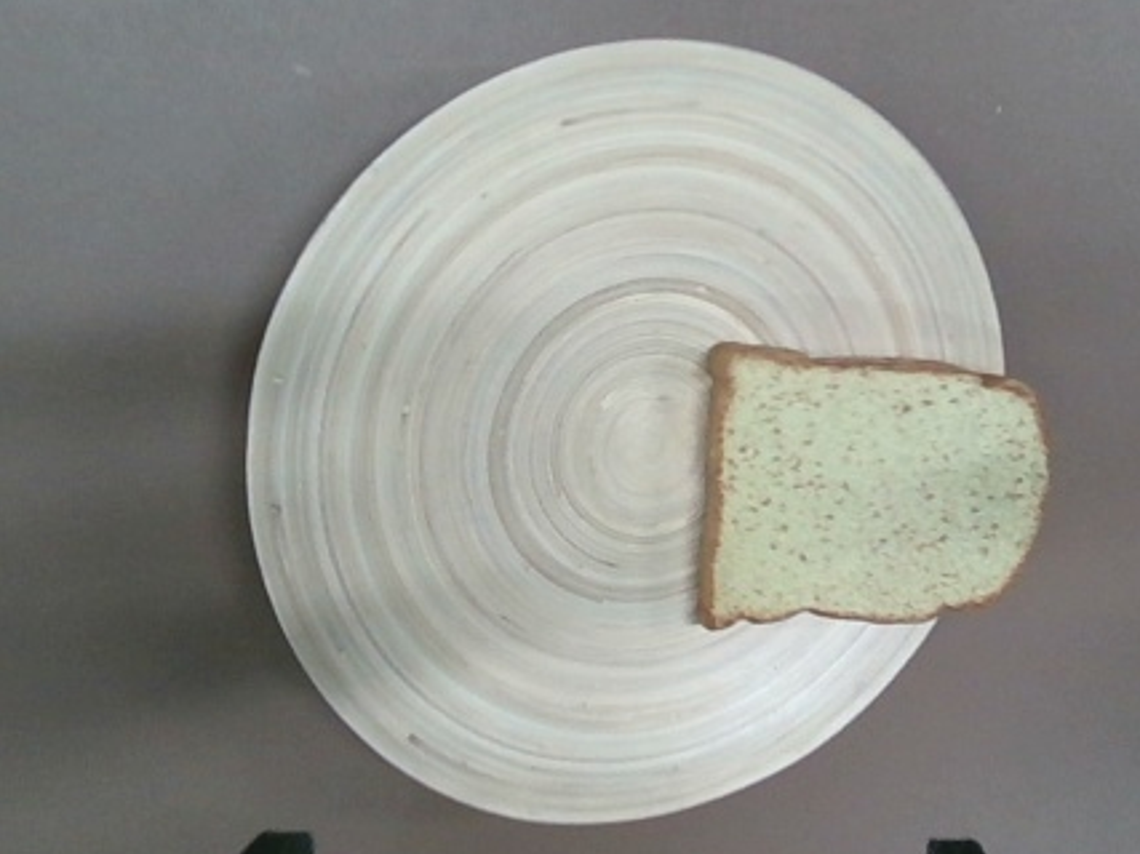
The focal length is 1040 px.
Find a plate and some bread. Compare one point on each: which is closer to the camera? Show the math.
Plate: at (476, 428), depth ≈ 37.8 cm
Bread: at (874, 484), depth ≈ 41.9 cm
Depths: 37.8 < 41.9
Answer: plate
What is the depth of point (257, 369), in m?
0.34
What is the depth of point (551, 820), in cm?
42.2
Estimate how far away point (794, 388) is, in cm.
40.4
